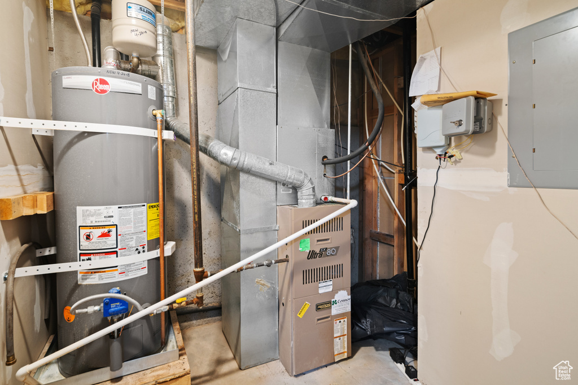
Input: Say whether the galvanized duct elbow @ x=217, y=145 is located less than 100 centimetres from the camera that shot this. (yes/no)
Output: no
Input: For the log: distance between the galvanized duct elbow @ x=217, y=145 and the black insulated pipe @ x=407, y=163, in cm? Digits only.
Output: 136.9
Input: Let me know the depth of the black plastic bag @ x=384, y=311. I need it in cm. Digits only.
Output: 223.8
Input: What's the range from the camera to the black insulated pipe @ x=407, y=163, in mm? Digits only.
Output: 2406
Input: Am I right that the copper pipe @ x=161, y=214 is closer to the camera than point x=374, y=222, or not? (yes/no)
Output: yes
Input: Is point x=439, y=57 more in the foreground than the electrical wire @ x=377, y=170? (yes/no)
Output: yes
